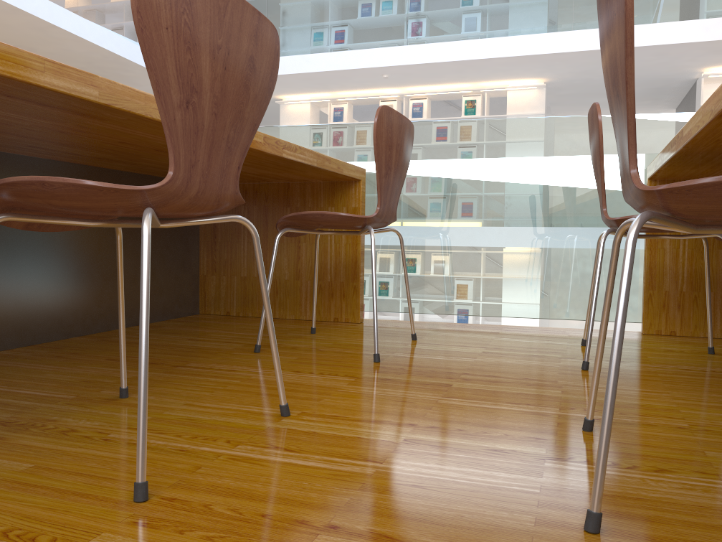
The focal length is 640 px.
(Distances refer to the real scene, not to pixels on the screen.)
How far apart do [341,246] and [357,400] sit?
1.25 m

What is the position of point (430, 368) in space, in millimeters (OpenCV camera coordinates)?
(178, 249, 1627)

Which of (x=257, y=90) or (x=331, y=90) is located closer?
(x=257, y=90)

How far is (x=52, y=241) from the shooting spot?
1.95 metres

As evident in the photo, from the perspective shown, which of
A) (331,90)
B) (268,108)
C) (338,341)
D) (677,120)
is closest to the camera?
(338,341)

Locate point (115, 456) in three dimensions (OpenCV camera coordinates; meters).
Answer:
(-0.36, 0.28, 0.94)

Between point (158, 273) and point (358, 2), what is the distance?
606 cm

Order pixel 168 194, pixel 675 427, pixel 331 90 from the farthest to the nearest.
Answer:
pixel 331 90, pixel 675 427, pixel 168 194

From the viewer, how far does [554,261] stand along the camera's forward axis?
2421 mm

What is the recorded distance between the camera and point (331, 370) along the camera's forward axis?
1591mm

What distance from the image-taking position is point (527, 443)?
1033 millimetres

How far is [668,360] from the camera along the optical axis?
1.79 meters

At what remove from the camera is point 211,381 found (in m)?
1.45

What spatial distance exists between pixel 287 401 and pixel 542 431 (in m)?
0.49

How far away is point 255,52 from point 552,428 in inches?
32.0

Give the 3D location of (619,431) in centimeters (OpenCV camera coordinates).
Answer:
(45, 28, 110)

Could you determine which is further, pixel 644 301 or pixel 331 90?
pixel 331 90

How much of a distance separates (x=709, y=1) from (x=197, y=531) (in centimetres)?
736

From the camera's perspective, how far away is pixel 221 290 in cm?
268

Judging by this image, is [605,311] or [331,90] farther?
[331,90]

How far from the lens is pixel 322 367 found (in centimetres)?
163

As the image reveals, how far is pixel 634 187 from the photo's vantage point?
789mm

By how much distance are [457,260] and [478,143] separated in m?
0.46
